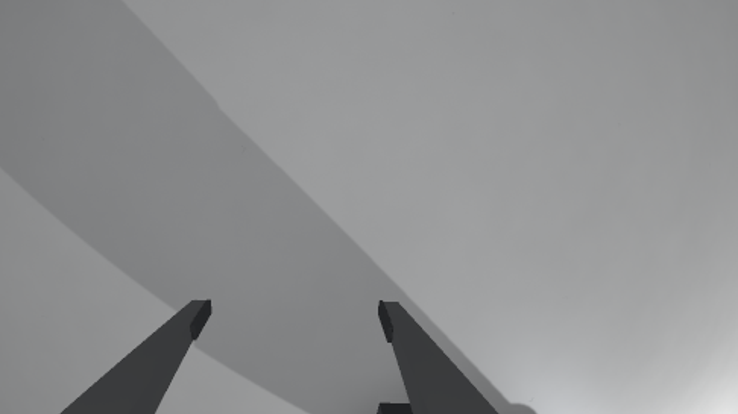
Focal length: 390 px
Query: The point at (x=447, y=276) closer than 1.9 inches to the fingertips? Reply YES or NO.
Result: NO
